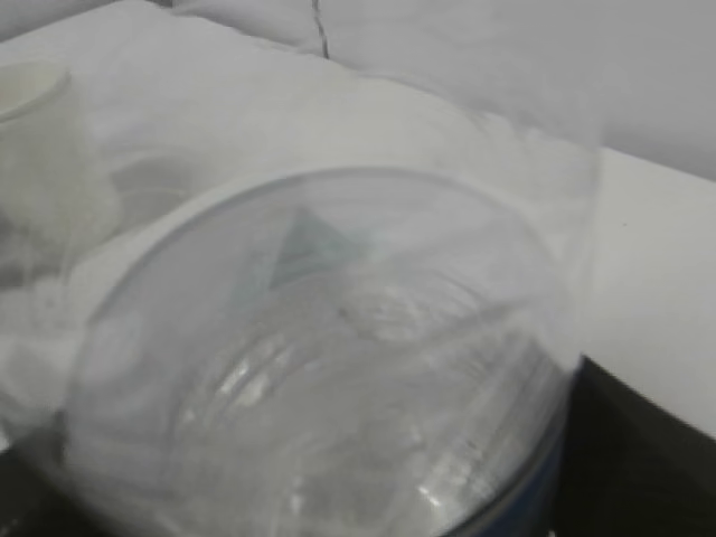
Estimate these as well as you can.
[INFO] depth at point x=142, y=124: 17.0 inches
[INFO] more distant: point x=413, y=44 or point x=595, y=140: point x=413, y=44
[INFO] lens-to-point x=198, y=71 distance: 19.8 inches
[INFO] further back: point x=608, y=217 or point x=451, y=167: point x=451, y=167
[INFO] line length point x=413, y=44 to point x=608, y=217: 7.8 inches
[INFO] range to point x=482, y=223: 10.9 inches
